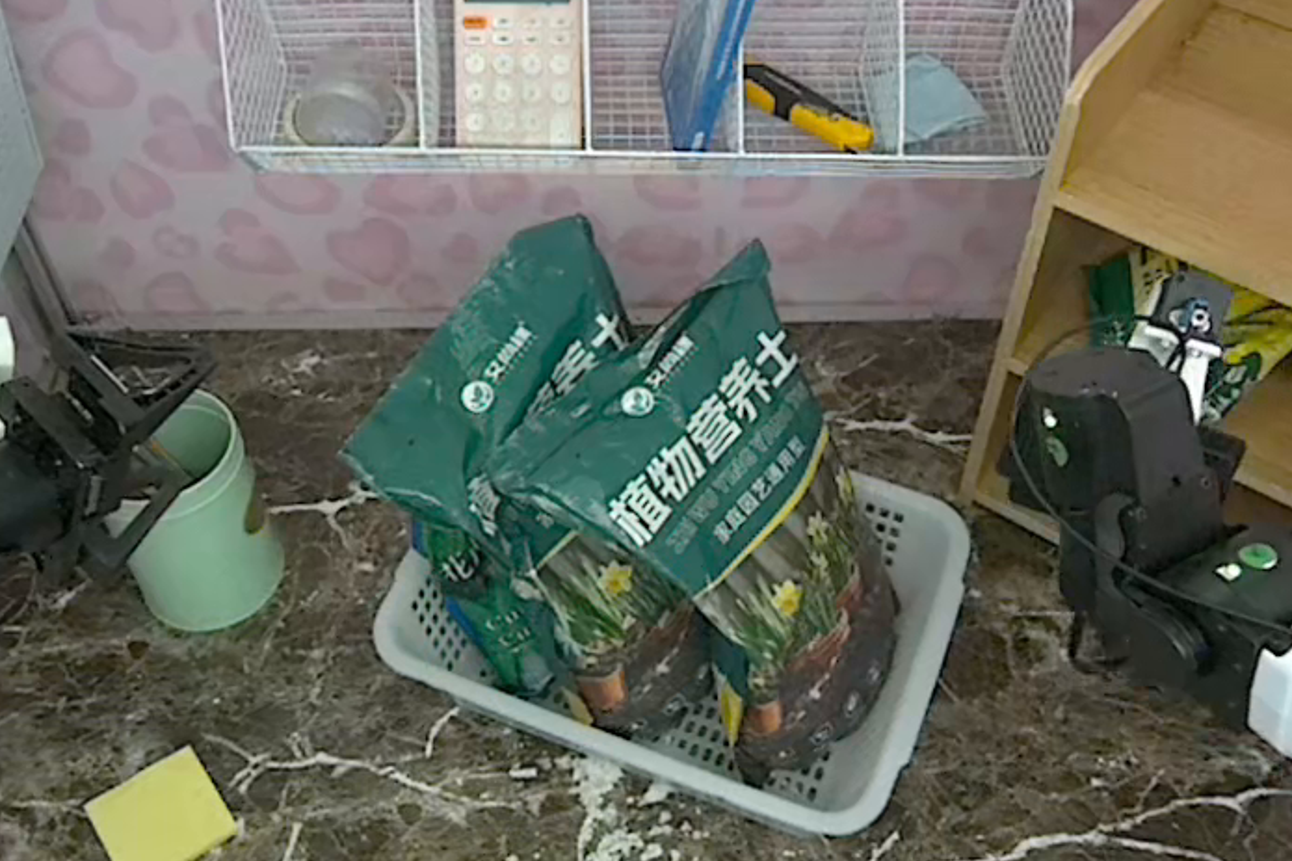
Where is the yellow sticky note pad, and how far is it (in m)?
(151, 826), 0.936 m
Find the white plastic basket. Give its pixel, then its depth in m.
(922, 536), 0.983 m
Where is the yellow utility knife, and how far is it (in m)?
(824, 116), 0.982 m
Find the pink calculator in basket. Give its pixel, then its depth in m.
(519, 75), 0.965 m
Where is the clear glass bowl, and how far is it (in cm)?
(326, 114), 98.4 cm
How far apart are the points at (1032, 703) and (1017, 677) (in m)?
0.024
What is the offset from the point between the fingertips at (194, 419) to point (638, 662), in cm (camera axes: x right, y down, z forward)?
24.3, 15.4, 11.9
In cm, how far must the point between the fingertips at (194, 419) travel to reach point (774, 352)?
35.4
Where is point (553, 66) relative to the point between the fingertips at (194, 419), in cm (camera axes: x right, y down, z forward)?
18.4, -24.7, 20.0
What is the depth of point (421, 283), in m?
1.248
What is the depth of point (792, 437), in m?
0.880
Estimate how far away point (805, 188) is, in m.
1.179
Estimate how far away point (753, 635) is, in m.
0.837
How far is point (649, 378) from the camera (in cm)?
83.9
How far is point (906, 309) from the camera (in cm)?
125.0
